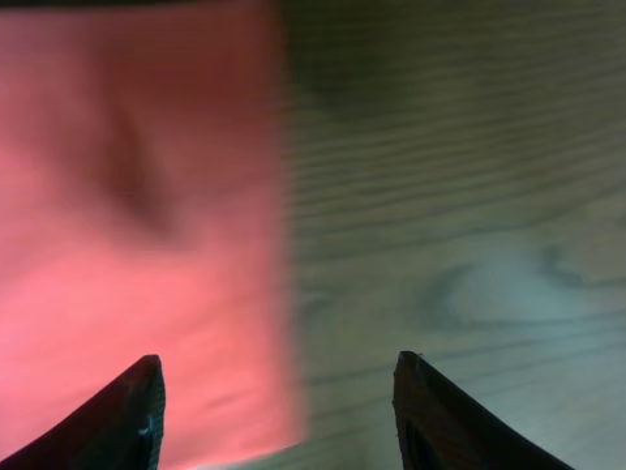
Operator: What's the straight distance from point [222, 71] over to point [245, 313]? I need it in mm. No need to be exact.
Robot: 97 mm.
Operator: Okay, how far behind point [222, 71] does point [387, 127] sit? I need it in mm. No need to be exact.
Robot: 32 mm.
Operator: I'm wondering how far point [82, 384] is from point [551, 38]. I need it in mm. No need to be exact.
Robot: 242 mm.
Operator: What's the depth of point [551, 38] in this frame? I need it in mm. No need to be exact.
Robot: 188 mm.
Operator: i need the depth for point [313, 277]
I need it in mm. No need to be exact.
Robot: 186 mm.
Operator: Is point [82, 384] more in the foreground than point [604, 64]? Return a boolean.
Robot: True
